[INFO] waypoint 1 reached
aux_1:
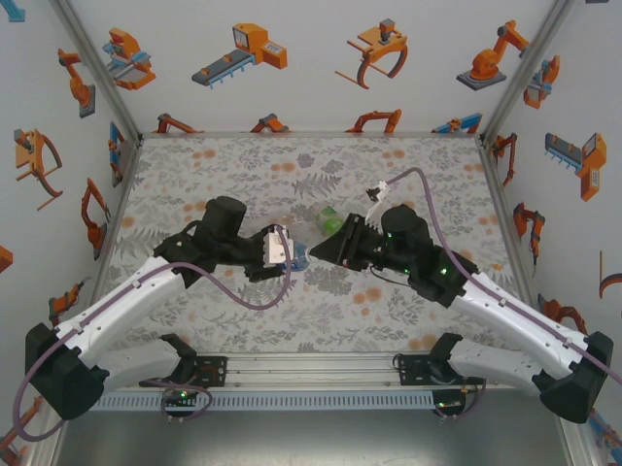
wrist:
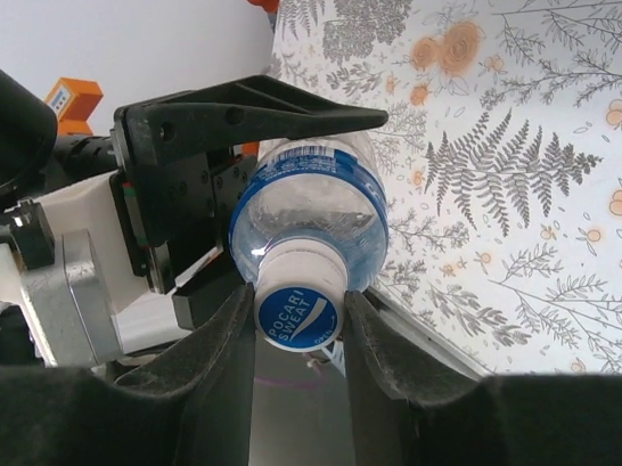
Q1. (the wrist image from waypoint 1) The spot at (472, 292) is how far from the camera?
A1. 0.396 m.

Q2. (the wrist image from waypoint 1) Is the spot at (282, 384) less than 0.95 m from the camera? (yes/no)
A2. Yes.

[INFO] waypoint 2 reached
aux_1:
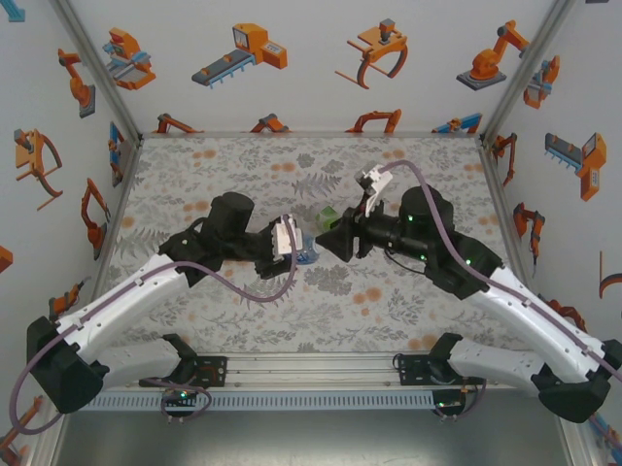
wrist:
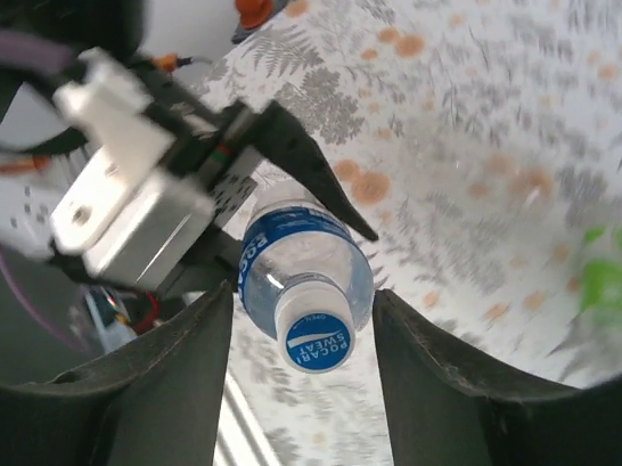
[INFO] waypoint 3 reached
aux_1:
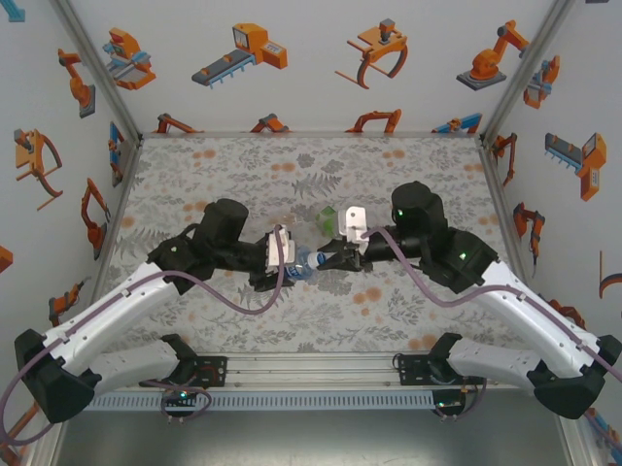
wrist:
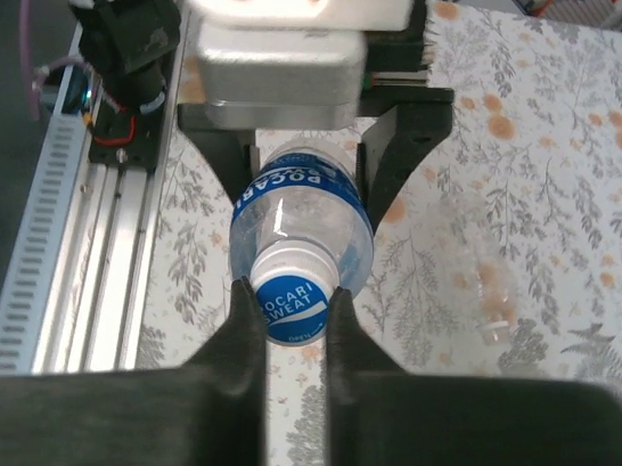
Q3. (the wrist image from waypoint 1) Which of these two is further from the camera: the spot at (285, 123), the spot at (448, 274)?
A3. The spot at (448, 274).

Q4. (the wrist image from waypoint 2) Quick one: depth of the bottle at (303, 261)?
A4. 0.198 m.

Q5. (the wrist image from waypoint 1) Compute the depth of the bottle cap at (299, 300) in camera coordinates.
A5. 0.134 m.

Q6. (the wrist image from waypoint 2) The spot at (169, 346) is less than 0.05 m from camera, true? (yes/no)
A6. No.

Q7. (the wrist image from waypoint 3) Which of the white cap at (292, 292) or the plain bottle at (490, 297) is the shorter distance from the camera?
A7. The white cap.

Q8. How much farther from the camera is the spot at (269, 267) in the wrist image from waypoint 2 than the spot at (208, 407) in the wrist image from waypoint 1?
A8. 0.141 m.

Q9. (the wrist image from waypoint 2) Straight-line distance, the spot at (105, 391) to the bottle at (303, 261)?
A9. 0.141 m.

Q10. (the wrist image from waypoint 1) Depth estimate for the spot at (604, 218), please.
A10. 0.304 m.

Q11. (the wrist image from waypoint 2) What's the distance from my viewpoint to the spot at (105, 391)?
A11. 0.060 m.

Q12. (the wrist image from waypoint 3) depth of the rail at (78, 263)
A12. 0.438 m.

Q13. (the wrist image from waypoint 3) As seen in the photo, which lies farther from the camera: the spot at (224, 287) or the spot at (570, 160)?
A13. The spot at (570, 160).

